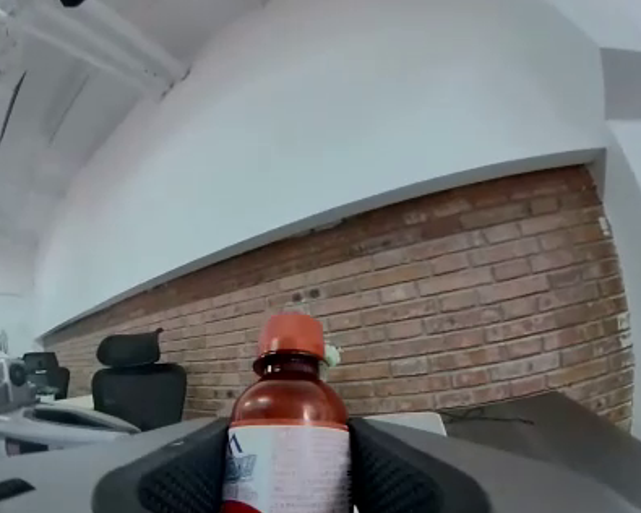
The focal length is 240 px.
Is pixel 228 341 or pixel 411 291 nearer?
pixel 411 291

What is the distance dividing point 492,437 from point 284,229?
85.8 cm

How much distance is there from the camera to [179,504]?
4.6cm

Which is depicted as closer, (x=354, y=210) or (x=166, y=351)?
(x=354, y=210)

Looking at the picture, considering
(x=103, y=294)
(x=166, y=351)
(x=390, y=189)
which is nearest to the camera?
(x=390, y=189)

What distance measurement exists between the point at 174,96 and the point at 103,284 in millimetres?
1374

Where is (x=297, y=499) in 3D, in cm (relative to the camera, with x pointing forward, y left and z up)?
(6.0, 0.6, -8.3)

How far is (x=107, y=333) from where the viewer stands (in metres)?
1.403

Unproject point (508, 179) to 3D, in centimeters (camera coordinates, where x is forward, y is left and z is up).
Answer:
(73.4, -63.6, 27.7)

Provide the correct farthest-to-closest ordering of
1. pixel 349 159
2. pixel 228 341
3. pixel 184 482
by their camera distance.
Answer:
pixel 228 341
pixel 349 159
pixel 184 482

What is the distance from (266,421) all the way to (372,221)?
2.773 ft

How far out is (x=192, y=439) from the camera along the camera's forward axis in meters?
0.063

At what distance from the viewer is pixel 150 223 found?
1156 mm

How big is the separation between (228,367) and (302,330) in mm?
1038

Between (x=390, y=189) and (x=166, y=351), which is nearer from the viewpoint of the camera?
(x=390, y=189)

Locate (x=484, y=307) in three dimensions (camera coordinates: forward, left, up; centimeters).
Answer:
(68.2, -51.1, -14.2)

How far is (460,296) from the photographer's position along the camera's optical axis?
0.716m

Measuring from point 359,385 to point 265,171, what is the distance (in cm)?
85.3

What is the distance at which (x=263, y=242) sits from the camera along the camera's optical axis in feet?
3.046

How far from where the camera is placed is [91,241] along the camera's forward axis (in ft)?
4.840

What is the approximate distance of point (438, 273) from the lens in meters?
0.756

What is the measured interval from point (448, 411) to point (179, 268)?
3.931 feet

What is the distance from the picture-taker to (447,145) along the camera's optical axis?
27.36 inches
